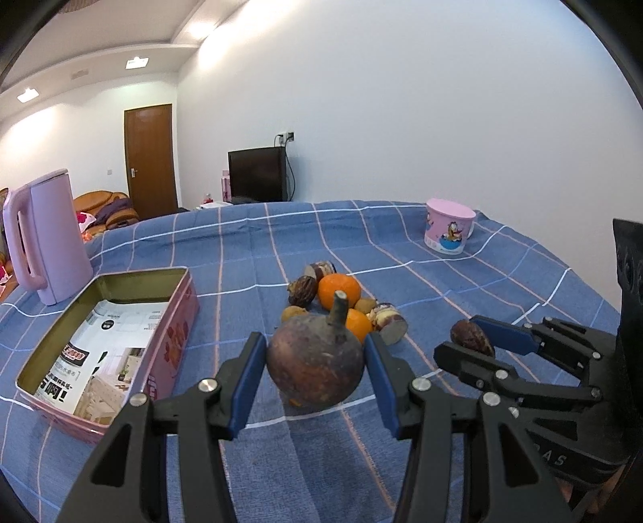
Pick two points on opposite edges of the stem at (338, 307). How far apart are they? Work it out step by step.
Real span ≈ 1.7 cm
Opposite edges: (335, 326), (342, 291)
Span in the image = √((342 - 335)² + (326 - 291)²) = 36 px
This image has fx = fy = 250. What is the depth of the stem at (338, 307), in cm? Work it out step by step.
Depth = focal length × real span / span in the image = 250 × 1.7 / 36 = 11.8 cm
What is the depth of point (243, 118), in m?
1.871
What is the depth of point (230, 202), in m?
2.179
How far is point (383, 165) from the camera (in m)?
1.172
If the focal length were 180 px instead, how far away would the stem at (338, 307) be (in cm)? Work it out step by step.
Depth = focal length × real span / span in the image = 180 × 1.7 / 36 = 8.5 cm
